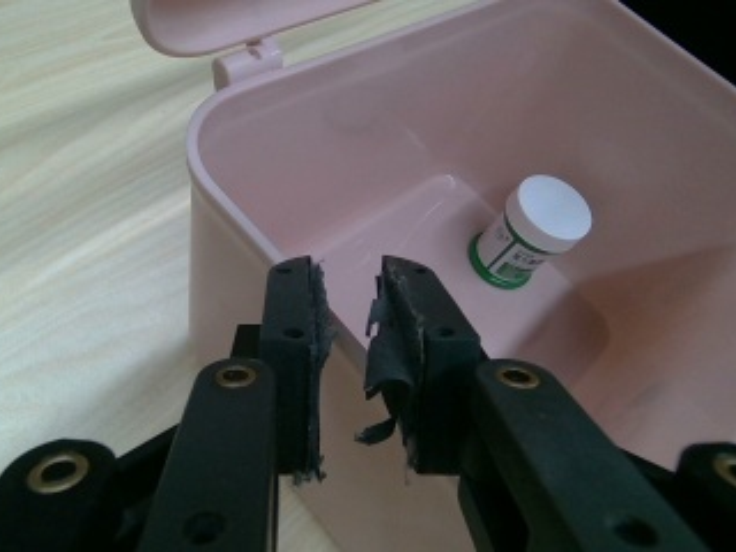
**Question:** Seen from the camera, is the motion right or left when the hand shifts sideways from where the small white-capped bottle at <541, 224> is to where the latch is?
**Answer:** left

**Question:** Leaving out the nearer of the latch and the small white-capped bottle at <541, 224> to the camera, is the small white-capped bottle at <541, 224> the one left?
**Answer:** yes

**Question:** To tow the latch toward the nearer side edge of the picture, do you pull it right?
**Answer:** no

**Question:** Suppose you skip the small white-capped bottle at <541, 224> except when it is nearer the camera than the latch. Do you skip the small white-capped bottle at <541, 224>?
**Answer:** yes

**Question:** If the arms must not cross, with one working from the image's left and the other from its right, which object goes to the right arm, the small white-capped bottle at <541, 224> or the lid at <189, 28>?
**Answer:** the small white-capped bottle

